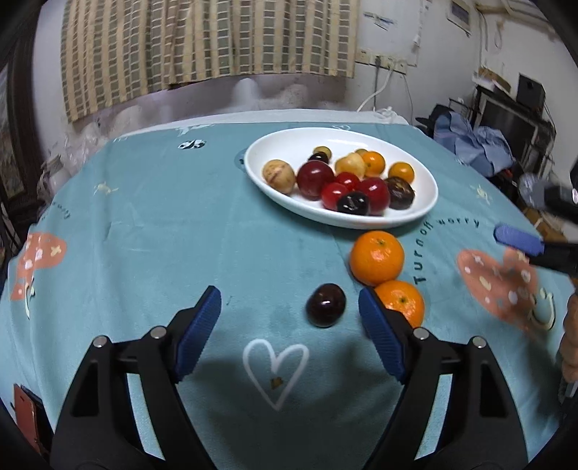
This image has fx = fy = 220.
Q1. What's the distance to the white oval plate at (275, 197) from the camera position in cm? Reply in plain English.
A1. Roughly 20 cm.

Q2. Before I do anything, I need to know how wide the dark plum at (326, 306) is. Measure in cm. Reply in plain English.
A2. Probably around 3 cm.

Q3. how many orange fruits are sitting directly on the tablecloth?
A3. two

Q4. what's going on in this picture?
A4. a gripper with black fingers is reaching over a table where a white dish of round fruits sits, with a few more fruits lying on the cloth in front of it.

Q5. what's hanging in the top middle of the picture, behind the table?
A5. a patterned curtain or blind

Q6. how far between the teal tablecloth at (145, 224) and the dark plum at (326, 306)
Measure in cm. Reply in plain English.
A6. The distance is about 21 cm.

